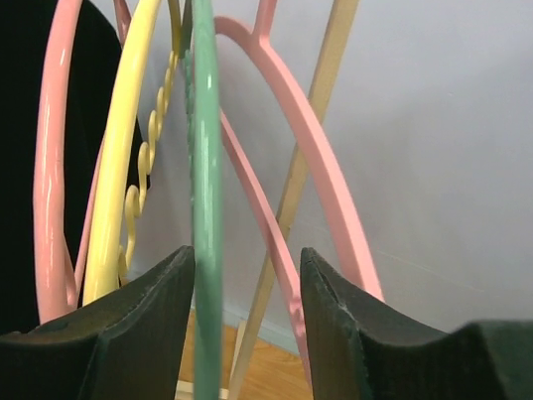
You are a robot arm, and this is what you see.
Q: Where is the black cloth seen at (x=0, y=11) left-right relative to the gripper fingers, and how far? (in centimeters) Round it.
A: left by 21 centimeters
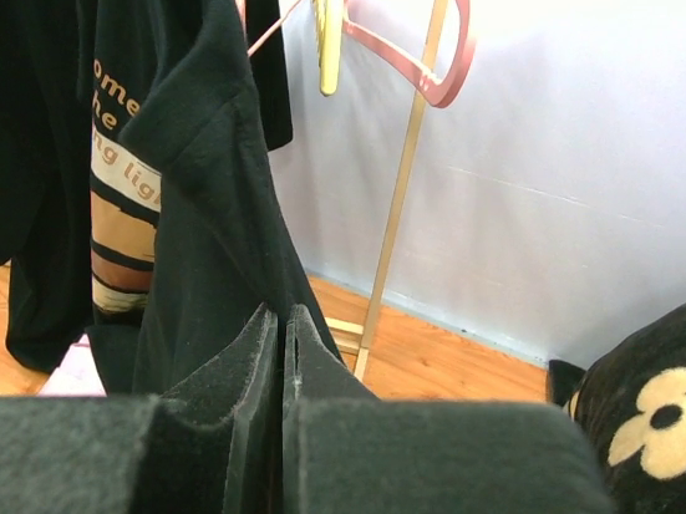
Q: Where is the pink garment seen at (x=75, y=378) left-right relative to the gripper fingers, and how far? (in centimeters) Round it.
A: left by 17 centimeters
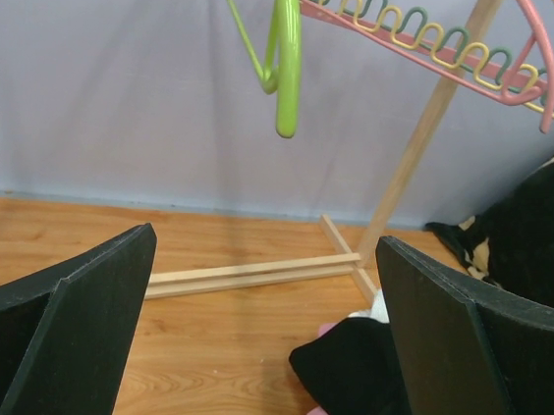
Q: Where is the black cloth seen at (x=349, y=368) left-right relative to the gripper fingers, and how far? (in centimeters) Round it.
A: right by 9 centimeters
